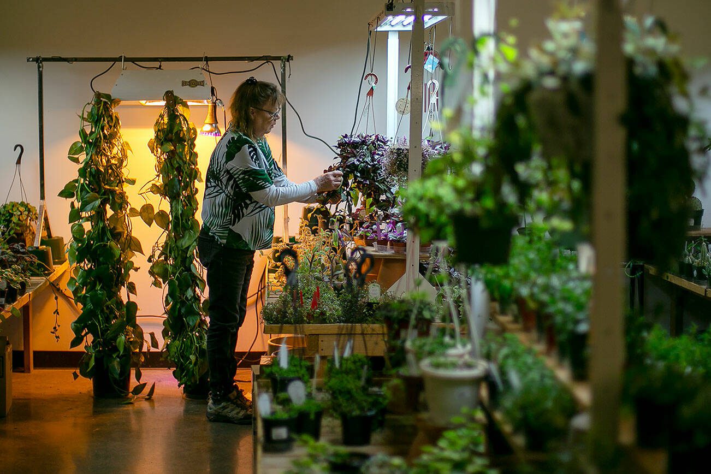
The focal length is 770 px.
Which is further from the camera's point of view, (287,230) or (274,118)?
(287,230)

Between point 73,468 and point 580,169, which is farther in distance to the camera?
point 73,468

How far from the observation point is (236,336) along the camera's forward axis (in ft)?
13.8

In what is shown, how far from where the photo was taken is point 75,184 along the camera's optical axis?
15.6 feet

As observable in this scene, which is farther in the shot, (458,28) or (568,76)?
(458,28)

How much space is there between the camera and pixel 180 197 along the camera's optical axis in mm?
4707

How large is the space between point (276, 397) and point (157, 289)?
355 cm

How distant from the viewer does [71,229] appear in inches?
201

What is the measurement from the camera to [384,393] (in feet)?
7.45

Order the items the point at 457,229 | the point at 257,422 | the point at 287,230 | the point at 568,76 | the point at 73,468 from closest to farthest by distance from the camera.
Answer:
1. the point at 568,76
2. the point at 457,229
3. the point at 257,422
4. the point at 73,468
5. the point at 287,230

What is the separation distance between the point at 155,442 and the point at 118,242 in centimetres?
135

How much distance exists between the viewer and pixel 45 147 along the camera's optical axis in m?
5.52

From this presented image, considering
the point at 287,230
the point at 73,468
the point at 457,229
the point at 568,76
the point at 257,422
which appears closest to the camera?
the point at 568,76

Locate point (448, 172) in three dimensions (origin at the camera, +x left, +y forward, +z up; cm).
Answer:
(-42, 345, 29)

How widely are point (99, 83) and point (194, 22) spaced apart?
817mm

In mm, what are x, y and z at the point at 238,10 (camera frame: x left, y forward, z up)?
(848, 5547, 1643)

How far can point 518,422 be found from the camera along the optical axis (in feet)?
4.93

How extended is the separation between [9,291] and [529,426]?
3.67m

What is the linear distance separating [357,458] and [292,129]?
13.2 feet

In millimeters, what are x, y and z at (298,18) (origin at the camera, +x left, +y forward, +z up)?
(411, 5574, 1588)

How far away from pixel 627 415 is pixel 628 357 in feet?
1.22

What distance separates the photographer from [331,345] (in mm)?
3539

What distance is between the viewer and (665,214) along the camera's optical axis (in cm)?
153
